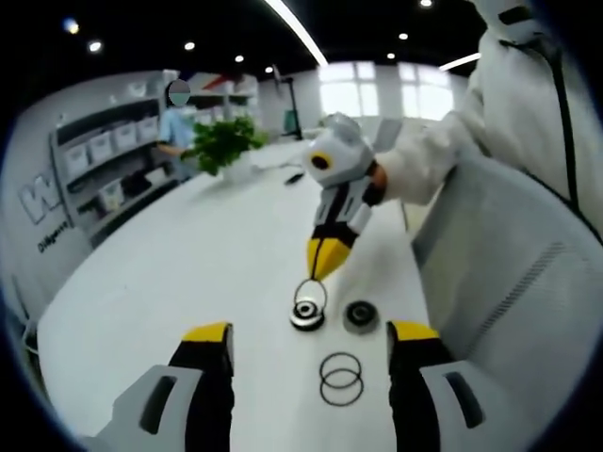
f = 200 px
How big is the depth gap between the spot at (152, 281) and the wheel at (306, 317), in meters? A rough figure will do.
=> 0.11m
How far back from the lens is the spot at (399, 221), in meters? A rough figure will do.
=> 0.39m
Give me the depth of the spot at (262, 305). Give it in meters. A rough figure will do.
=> 0.26m
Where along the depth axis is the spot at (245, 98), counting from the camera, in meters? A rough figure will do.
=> 3.36m
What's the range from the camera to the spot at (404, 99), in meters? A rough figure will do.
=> 3.58m
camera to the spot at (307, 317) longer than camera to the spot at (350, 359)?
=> Yes
